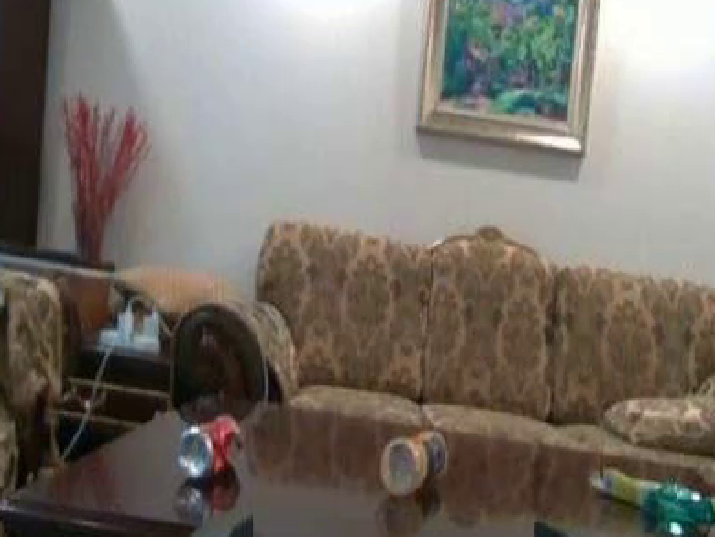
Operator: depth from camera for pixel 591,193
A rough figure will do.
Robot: 2.8 meters
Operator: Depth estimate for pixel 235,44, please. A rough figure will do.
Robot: 2.9 meters
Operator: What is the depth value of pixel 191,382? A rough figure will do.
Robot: 2.0 meters
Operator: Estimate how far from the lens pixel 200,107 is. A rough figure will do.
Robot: 2.9 meters
